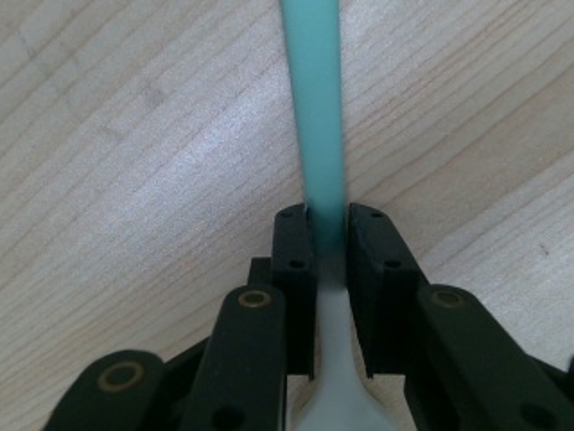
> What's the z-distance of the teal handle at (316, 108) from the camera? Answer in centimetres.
9 centimeters
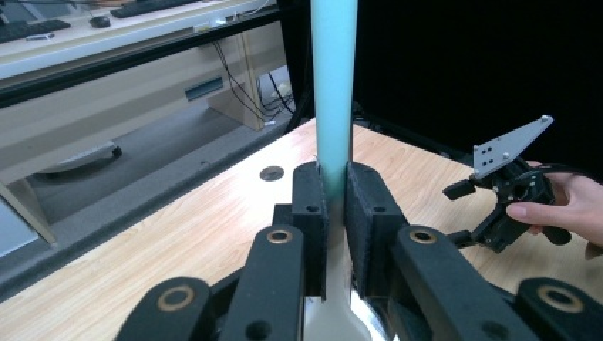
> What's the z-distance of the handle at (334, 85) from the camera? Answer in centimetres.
8 centimeters
